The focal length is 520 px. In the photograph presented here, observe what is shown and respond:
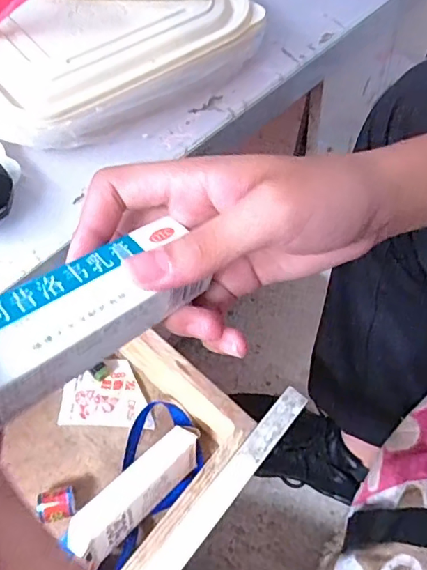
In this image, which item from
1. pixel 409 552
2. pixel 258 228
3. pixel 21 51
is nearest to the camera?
pixel 258 228

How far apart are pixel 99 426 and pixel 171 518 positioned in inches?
4.48

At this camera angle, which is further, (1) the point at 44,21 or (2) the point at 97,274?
(1) the point at 44,21

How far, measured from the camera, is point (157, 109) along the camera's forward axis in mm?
379

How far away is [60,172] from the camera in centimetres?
35.4

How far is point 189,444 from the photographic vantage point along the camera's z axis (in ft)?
1.304

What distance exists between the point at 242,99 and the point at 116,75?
0.104 meters

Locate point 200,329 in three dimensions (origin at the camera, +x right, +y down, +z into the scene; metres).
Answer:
(-0.005, 0.019, 0.224)

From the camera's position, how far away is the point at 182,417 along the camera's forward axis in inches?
17.09

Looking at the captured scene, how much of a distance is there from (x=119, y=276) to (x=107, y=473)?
0.263 metres

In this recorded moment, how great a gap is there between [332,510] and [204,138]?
1.583ft

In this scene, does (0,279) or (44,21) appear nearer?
(0,279)

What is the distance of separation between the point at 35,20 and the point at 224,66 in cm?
14.7

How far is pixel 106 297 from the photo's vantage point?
0.202m

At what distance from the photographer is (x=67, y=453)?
0.419 m

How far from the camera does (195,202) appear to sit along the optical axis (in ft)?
0.726

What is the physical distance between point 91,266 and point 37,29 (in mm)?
252

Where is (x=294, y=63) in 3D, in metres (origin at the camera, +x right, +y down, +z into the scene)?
(0.070, -0.191, 0.434)

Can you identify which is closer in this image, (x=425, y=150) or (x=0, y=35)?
(x=425, y=150)

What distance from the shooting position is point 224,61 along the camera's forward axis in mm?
393

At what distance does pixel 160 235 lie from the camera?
0.760 ft

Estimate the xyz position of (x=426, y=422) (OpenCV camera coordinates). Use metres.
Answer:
(0.186, 0.119, 0.469)

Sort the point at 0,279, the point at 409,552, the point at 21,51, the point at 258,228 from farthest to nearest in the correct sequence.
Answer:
the point at 409,552
the point at 21,51
the point at 0,279
the point at 258,228
